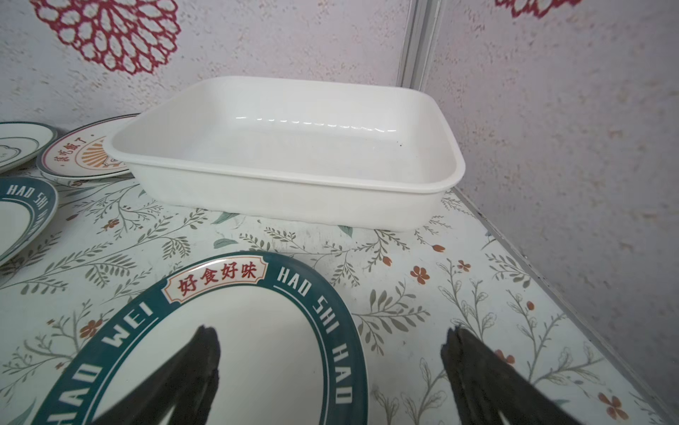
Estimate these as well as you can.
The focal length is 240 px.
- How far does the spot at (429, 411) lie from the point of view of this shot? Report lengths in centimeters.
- About 14.8 centimeters.
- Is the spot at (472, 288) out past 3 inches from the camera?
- Yes.
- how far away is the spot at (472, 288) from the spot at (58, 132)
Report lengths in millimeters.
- approx 595 millimeters
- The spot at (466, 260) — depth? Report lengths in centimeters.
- Close to 23.0 centimeters.
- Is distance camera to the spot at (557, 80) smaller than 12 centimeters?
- No.
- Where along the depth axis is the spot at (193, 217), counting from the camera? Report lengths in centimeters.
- Roughly 26.1 centimeters from the viewpoint.
